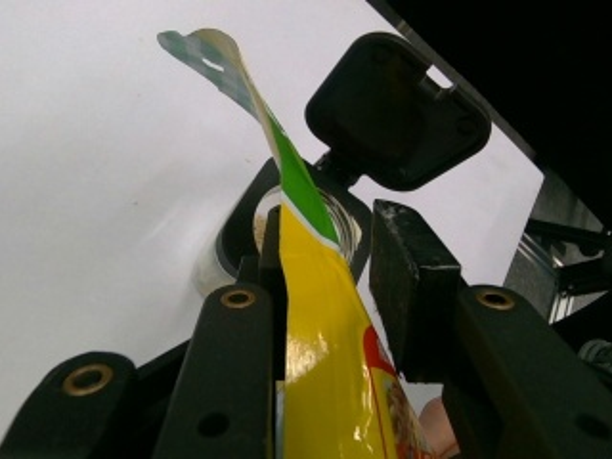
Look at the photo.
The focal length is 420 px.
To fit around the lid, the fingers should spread 7.2 cm.
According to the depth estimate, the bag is 8.2 cm from the camera.
